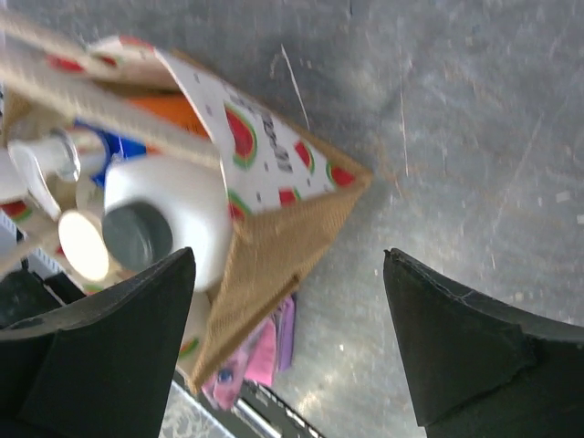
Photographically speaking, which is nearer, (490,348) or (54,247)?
(490,348)

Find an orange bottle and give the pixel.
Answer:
[178, 111]

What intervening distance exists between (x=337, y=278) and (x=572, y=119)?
8.36 inches

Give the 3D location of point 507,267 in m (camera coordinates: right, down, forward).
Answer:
(0.163, 0.036, 0.267)

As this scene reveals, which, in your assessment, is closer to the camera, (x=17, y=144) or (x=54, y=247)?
(x=17, y=144)

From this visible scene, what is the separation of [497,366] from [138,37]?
39.6 cm

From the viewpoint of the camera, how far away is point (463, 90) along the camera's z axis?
0.798ft

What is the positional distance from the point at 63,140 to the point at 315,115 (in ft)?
0.599

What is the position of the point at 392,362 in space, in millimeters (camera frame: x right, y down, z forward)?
(97, 137, 340)

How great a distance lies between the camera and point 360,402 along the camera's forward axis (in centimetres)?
37.3

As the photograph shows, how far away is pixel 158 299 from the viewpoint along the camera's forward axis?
110mm

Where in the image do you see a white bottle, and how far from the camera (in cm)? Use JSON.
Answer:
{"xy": [174, 214], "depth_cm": 17.6}

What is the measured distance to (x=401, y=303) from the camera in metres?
0.128

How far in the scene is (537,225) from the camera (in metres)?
0.250

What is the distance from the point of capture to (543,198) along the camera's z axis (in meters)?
0.243

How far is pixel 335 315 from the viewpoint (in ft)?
1.151

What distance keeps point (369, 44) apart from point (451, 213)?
0.461 feet

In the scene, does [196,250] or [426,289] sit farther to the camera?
[196,250]

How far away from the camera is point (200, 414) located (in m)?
0.504
